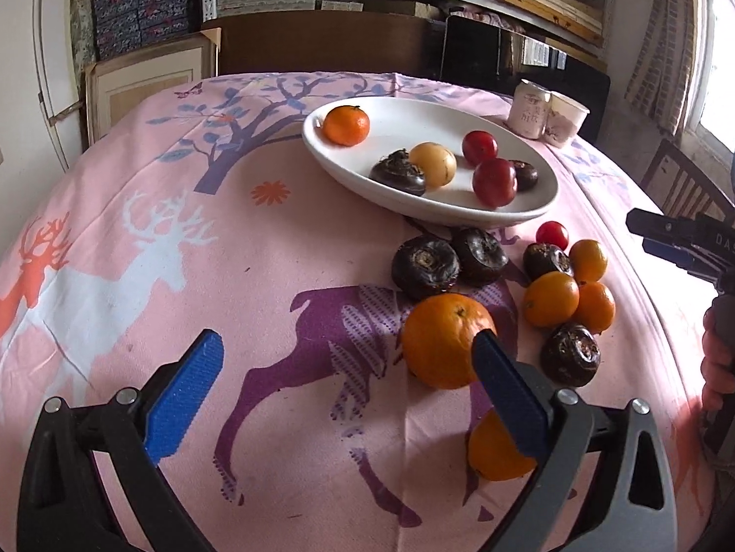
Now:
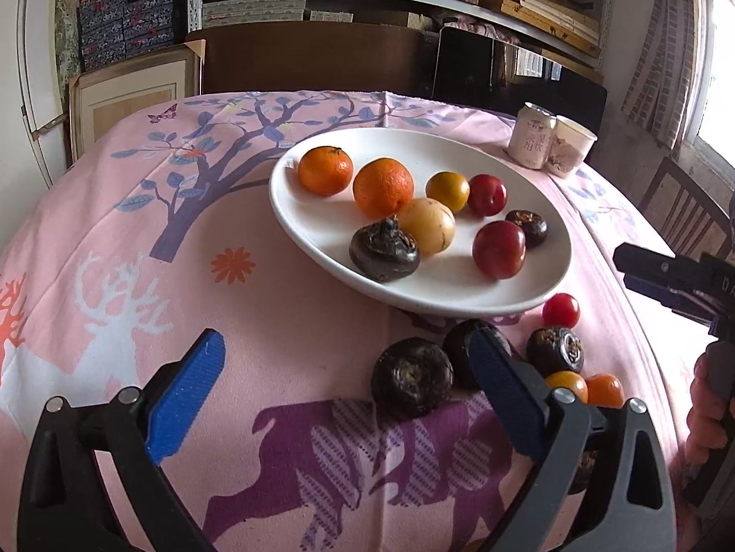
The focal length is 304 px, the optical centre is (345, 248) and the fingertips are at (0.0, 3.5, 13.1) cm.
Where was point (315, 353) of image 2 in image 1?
[343, 251]
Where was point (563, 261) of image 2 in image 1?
[551, 193]
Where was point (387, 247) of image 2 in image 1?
[400, 170]
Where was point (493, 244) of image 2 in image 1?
[489, 178]
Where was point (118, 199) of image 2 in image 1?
[159, 153]
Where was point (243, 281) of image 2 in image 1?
[281, 203]
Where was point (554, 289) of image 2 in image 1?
[543, 211]
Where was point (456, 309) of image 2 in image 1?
[458, 208]
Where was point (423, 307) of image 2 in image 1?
[431, 210]
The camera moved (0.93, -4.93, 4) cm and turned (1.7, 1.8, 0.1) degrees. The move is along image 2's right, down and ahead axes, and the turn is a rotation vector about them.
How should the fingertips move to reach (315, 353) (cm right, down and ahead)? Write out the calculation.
In image 1: (343, 251)
Lens distortion: small
Without the rotation = (343, 251) rotated by (-1.7, -1.8, -0.1) degrees = (333, 260)
Disparity in y = 260 - 353 = -93 px
Pixels from centre = 260 - 248 = 12 px
Depth = (focal length × move down - pixels from centre × move ahead) / disparity = (304 × (-4.93) - 12 × 4) / (-93) = (-1498.72 - 48) / (-93) = -1546.72 / (-93) = 16.6 cm
Right of the camera ≈ -1.7 cm
Down from the camera ≈ 6.0 cm
Offset = (right, down, depth) - fingertips = (-1.7, 6.0, 16.6) - (0.0, 3.5, 13.1) = (-1.7, 2.5, 3.5) cm
Between the fingers? no
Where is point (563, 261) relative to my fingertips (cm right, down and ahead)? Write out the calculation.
In image 1: (551, 193)
Lens distortion: too large to triangulate
Depth ≈ 18.5 cm
Right of the camera ≈ 16.4 cm
Down from the camera ≈ 1.0 cm
Offset = (right, down, depth) - fingertips = (16.4, 1.0, 18.5) - (0.0, 3.5, 13.1) = (16.4, -2.5, 5.4) cm
Between the fingers? no
